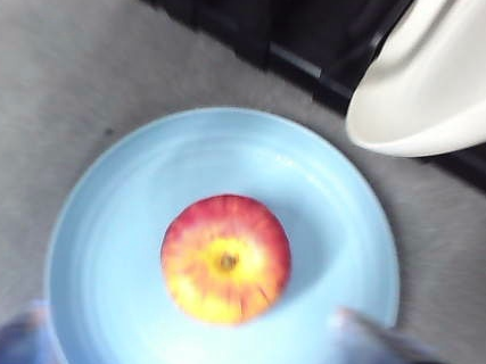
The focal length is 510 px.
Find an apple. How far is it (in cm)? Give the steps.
Pixel: (225, 251)
Edge pixels: (161, 259), (289, 259)
Size in pixels = 289 - 161 = 128 px
True size ≈ 6.4 cm
Distance = focal length · true size / size in pixels = 510 · 6.4 / 128 = 25.5 cm
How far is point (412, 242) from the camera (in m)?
0.30
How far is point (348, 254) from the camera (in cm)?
29.7
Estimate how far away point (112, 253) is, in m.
0.32
